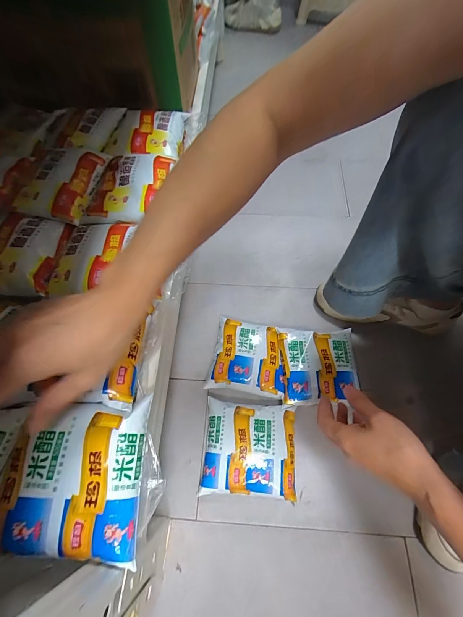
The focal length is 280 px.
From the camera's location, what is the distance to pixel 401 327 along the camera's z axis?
1.642 ft

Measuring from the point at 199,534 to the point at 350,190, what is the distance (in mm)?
731

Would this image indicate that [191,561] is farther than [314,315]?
No

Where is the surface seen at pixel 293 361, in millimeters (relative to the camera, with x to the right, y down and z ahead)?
(105, 90, 475)

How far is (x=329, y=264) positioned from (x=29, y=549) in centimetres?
60.3

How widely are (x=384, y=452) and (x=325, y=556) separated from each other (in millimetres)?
233

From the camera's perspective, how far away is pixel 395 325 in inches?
19.77

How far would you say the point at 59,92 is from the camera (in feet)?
1.487

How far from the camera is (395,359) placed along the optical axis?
0.497 meters

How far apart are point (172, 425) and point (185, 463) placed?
2.35 inches

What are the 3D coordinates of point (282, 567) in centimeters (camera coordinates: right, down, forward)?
(7.1, 36.1, 39.1)

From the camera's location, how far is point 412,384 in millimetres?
479

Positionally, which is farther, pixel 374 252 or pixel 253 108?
pixel 374 252

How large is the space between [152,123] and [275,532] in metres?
0.654

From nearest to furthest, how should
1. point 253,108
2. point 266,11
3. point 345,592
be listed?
point 253,108
point 345,592
point 266,11

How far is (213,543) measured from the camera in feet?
1.312

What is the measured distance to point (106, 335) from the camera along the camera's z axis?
22.3 centimetres

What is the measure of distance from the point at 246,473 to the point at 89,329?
1.075 ft

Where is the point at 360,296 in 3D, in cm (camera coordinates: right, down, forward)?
(16.8, -1.5, 36.4)

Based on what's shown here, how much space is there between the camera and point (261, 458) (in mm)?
418

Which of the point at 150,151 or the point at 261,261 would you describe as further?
the point at 261,261

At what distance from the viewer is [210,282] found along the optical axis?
0.585 meters

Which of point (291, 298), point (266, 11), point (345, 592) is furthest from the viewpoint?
point (266, 11)
